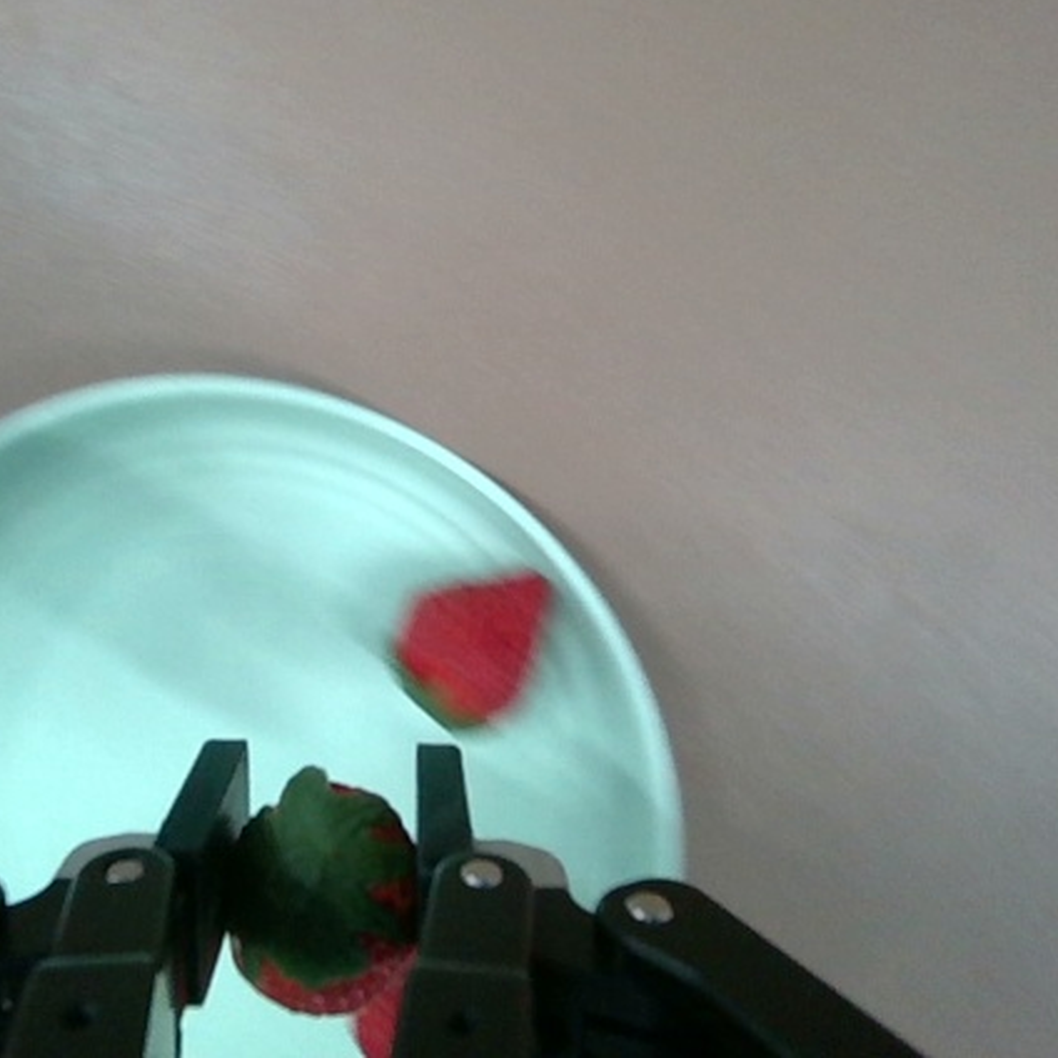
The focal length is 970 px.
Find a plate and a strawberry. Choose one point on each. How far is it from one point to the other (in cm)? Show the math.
Plate: pixel (163, 565), depth ≈ 22.8 cm
Strawberry: pixel (472, 635), depth ≈ 20.1 cm
Offset across the image ≈ 7.2 cm
Depth offset = 22.8 - 20.1 = 2.7 cm
Total distance = √(offset across the image² + depth offset²) = √(7.2² + 2.7²) = 7.7 cm
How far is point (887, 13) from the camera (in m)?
0.208
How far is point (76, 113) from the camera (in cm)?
22.9
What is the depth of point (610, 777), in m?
0.208
